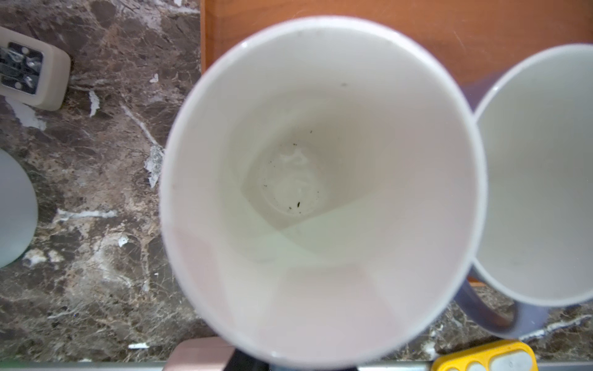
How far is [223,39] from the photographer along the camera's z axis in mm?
145

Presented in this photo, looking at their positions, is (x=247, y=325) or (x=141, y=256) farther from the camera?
(x=141, y=256)

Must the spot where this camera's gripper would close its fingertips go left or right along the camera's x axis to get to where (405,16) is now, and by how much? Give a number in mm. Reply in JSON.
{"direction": "right", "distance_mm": 85}

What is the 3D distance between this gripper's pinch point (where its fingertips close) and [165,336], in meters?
0.135

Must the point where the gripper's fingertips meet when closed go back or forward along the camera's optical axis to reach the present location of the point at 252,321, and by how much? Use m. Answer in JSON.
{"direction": "back", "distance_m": 0.040}

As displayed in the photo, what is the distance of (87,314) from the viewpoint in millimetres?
160

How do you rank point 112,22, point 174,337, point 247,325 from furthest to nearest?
point 174,337, point 112,22, point 247,325

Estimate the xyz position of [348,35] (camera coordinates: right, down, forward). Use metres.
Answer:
(0.014, -0.032, 0.048)

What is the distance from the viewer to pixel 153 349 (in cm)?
16.5

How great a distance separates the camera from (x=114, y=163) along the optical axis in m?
0.152

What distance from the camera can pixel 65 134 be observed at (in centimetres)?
14.8

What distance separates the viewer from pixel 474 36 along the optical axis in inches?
6.03

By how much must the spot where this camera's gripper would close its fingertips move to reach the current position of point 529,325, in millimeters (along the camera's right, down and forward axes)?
(109, 8, -1)

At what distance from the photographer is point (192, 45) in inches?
5.81

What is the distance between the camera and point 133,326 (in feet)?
0.535

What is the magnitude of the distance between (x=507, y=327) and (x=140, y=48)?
0.264 m

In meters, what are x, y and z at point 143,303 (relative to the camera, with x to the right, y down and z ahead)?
(-0.113, 0.086, 0.162)

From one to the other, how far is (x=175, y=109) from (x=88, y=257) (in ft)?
0.406

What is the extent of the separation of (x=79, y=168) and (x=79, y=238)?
49 millimetres

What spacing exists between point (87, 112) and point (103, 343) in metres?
0.166

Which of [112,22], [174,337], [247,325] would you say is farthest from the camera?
[174,337]

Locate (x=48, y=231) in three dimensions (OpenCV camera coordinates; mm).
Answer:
(-178, 32, 154)

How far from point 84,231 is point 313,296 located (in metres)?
0.183

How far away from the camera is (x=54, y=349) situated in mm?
161

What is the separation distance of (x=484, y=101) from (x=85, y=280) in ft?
0.839

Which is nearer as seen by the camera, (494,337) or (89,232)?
(89,232)
